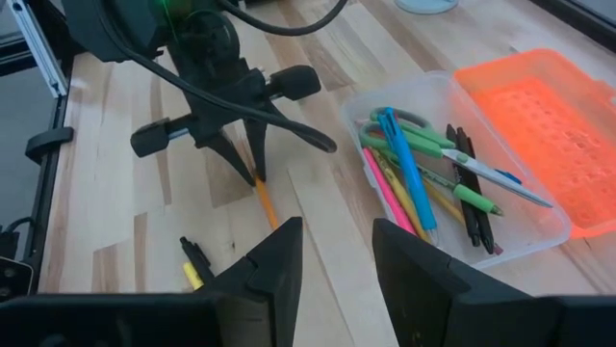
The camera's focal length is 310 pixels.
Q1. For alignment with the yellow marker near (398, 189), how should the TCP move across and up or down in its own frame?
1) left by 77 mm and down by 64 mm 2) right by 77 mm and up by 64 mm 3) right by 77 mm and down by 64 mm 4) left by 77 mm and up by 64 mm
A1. 3

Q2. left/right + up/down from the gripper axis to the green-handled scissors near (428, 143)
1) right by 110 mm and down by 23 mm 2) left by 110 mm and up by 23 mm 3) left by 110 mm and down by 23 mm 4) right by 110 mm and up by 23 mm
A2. 1

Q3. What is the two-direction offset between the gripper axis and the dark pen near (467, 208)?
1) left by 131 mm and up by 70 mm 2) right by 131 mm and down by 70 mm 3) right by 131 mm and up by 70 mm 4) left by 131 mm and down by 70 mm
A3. 2

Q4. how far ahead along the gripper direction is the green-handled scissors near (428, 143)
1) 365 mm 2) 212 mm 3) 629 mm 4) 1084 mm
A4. 2

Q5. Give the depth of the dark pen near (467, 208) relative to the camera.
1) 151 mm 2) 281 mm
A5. 2

